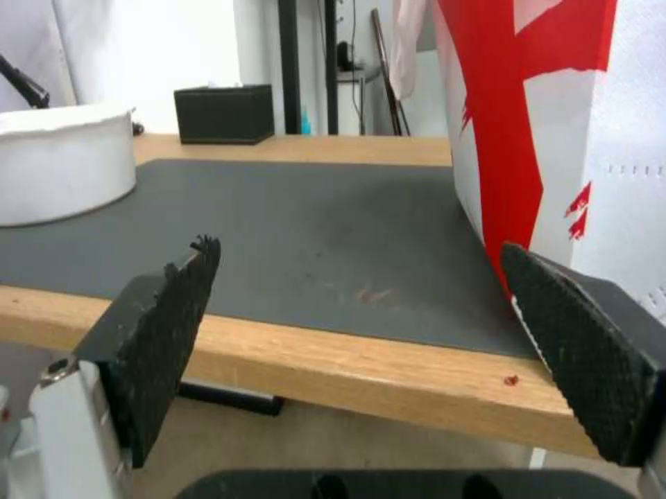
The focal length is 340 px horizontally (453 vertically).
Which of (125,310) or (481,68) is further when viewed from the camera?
(481,68)

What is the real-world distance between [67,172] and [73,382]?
47.0 cm

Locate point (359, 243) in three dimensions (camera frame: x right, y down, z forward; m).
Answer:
(0.028, -0.001, 0.373)

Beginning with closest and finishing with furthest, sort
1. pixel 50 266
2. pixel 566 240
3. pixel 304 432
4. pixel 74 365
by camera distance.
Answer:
pixel 74 365 < pixel 566 240 < pixel 50 266 < pixel 304 432

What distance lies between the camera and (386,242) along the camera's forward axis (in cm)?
37.4

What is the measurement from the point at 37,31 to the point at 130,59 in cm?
25.4

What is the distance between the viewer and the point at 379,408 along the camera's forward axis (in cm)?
23.9

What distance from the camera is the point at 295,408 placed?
4.159 feet

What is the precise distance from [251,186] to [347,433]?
0.876m

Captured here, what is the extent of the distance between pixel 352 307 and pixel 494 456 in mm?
1073

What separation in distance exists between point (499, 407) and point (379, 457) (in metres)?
1.003

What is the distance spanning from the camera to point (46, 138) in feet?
1.314

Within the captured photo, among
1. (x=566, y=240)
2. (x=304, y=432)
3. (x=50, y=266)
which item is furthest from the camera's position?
(x=304, y=432)

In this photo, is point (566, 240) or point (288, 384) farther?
point (288, 384)

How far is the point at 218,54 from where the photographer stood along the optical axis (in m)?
0.879

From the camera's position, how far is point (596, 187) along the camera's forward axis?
18.2 centimetres

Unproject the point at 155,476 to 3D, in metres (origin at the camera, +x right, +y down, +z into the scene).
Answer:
(-0.578, 0.570, 1.093)

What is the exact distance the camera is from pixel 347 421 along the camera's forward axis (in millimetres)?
1216

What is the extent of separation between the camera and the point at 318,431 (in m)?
1.194

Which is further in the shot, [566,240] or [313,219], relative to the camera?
[313,219]

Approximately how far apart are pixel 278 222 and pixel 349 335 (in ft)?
0.642

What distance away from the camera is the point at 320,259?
1.143ft

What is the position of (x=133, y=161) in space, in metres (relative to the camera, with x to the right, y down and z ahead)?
(-0.315, -0.098, 0.532)
